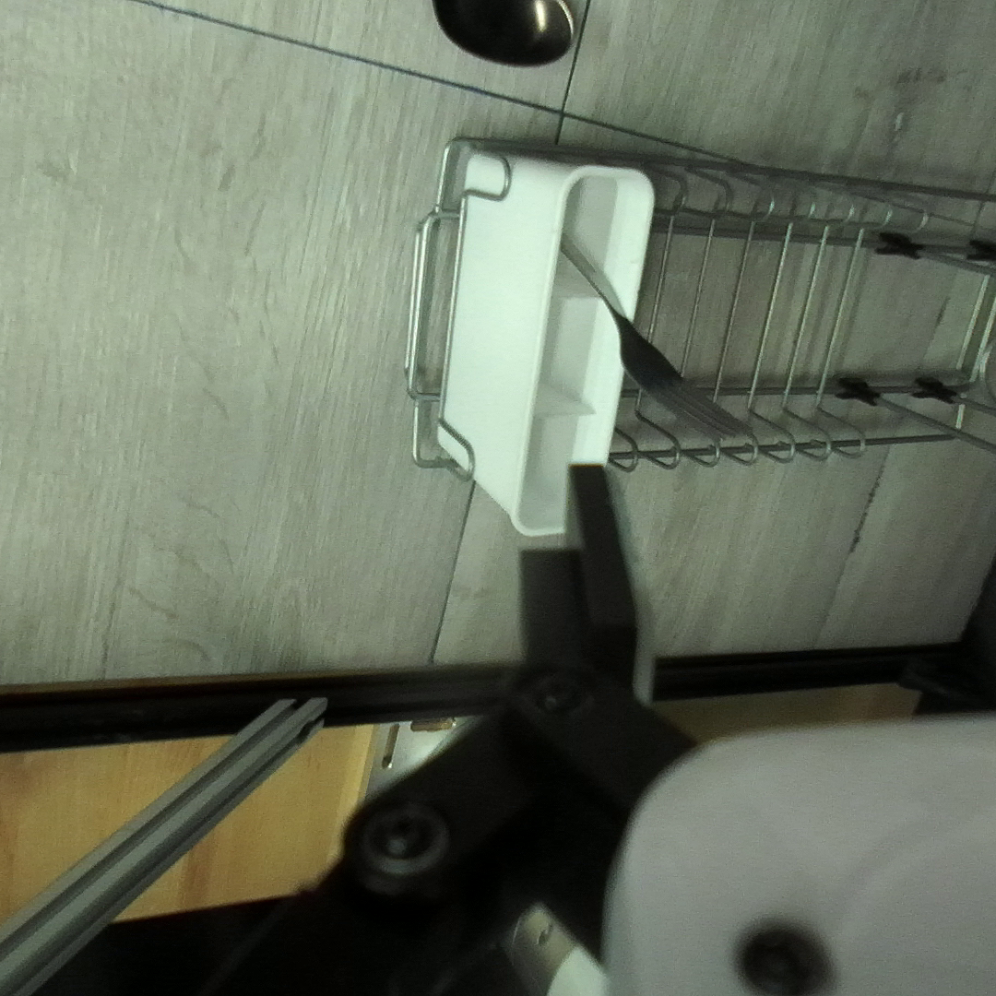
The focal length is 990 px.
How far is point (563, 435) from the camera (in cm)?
45.3
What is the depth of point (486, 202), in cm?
43.4
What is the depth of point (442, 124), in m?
0.45
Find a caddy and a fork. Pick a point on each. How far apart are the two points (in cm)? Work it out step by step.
Caddy: at (500, 350), depth ≈ 42.9 cm
Fork: at (666, 371), depth ≈ 40.4 cm
Gap across the image ≈ 6.8 cm
Depth gap = 42.9 − 40.4 = 2.5 cm
Total distance = √(gap across the image² + depth gap²) = √(6.8² + 2.5²) = 7.2 cm
